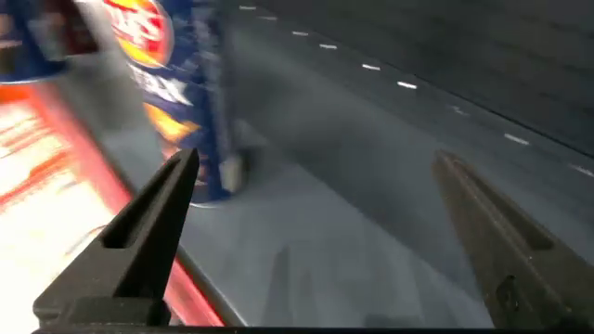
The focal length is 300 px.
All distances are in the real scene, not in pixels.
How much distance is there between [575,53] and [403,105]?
0.166m

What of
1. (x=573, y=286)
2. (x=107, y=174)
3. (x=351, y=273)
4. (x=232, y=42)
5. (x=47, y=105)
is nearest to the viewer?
(x=573, y=286)

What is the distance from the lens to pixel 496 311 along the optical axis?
8.4 centimetres

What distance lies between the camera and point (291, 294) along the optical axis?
0.766ft

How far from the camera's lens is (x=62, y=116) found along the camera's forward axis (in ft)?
1.189

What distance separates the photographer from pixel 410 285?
0.243 m

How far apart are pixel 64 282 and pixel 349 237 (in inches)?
9.09

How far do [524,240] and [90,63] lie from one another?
0.556m

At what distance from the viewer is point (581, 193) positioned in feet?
0.975

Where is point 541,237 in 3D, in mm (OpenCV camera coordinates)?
(65, 19, 79)

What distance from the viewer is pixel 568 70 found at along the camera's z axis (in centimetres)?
26.8

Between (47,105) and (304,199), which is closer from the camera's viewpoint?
(304,199)

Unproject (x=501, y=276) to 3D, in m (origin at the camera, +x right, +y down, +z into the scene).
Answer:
(0.056, 0.030, 0.081)

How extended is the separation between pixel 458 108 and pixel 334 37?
0.187 metres

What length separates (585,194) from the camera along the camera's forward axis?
0.971 ft

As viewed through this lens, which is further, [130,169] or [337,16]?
[337,16]

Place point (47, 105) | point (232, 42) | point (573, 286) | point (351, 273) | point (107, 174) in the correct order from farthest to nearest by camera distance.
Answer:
point (232, 42)
point (47, 105)
point (107, 174)
point (351, 273)
point (573, 286)

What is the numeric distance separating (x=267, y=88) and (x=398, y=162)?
20.8cm

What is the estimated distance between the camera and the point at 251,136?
357mm

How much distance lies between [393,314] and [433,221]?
10.2 centimetres

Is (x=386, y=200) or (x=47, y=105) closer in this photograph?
(x=386, y=200)

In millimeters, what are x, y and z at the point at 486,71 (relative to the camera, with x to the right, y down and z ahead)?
(206, -102, 322)

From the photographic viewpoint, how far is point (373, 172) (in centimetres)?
32.7
